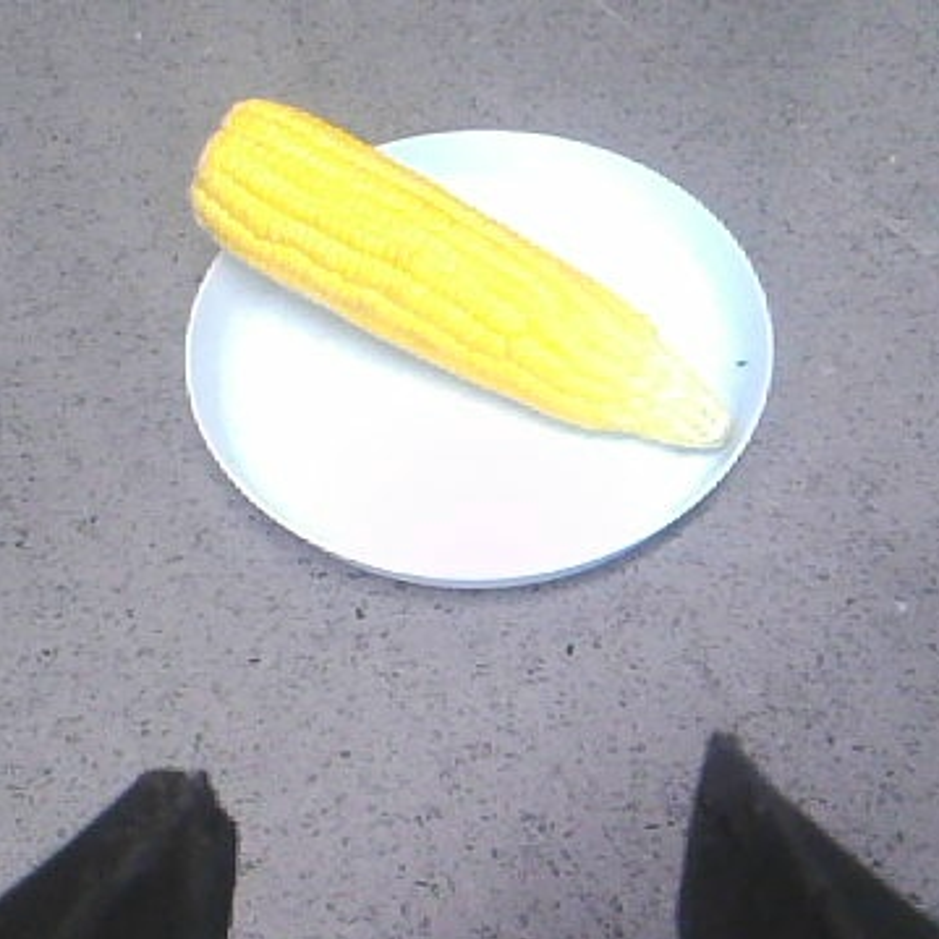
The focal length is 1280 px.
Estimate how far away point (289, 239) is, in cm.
38.8
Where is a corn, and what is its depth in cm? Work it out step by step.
Position in the image: (307, 202)
Endpoints: (206, 146), (721, 441)
Span in pixels = √((721 - 206)² + (441 - 146)²) = 594 px
True span ≈ 18.0 cm
Distance from the camera = focal length · true span / span in pixels = 1280 · 18.0 / 594 = 38.8 cm
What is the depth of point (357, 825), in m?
0.339
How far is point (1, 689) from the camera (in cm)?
36.5
